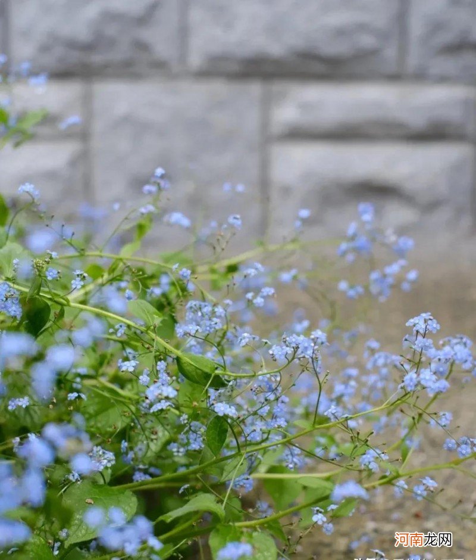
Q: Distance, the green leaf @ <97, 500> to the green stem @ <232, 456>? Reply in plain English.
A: Looks like 120 millimeters.
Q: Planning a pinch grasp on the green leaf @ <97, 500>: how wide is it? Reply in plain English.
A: Something like 46 millimeters.
